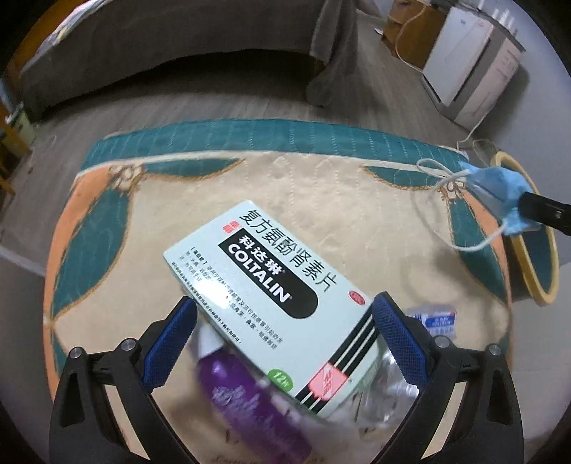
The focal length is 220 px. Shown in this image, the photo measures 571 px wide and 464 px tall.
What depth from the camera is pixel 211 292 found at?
0.346 feet

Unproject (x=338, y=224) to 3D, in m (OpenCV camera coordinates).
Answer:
(0.040, -0.009, 0.164)

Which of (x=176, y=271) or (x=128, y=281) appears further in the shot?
(x=128, y=281)

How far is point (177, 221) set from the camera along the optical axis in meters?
0.15

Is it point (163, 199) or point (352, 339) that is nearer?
point (352, 339)

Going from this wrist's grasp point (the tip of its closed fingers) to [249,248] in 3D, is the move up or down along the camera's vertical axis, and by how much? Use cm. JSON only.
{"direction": "up", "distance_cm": 2.8}

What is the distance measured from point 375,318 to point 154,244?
15.9cm

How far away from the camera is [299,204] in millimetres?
166

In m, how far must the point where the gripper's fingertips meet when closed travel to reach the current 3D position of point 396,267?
0.09

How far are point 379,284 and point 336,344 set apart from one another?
0.07 meters

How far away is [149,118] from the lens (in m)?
0.51

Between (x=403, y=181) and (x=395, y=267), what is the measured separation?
8.3 centimetres

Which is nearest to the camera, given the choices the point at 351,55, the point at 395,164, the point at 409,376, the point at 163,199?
the point at 409,376

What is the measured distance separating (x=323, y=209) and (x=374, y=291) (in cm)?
7.3

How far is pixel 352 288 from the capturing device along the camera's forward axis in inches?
4.64

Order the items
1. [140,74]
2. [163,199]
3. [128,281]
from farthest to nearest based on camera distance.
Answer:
[140,74], [163,199], [128,281]

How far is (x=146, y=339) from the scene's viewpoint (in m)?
0.07

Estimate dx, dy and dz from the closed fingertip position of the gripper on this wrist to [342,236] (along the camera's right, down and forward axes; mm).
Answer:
(43, -34, 31)

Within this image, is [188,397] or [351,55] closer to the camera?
[188,397]

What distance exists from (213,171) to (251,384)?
0.15 m

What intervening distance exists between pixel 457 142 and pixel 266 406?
98.5cm

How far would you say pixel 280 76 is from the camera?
0.62m

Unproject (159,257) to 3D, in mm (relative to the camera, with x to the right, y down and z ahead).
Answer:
(-94, 16, 144)

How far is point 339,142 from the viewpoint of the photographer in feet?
0.60

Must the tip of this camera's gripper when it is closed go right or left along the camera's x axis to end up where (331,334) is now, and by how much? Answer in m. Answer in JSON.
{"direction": "right", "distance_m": 0.023}

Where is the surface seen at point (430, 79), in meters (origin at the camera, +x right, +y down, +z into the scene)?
(0.733, -0.794, 0.717)

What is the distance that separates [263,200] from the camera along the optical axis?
165mm
